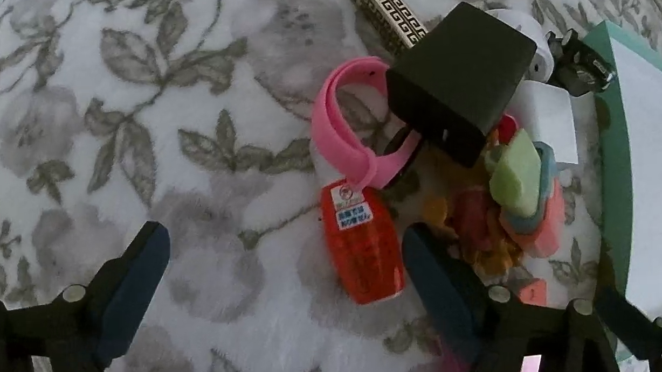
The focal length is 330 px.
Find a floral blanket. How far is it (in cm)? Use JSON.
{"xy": [80, 68], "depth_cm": 15.0}
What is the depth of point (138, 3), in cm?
16.6
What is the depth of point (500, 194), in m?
0.095
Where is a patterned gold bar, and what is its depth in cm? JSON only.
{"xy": [387, 5], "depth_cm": 14.5}
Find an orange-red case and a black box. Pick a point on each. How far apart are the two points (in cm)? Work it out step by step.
Orange-red case: pixel (362, 247), depth: about 10.8 cm
Black box: pixel (462, 75), depth: about 10.1 cm
Offset across the image: about 6.9 cm
Depth offset = 10.8 - 10.1 = 0.7 cm
Distance = sqrt(offset across the image^2 + depth offset^2) = sqrt(6.9^2 + 0.7^2) = 6.9 cm
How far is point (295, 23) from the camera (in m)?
0.158
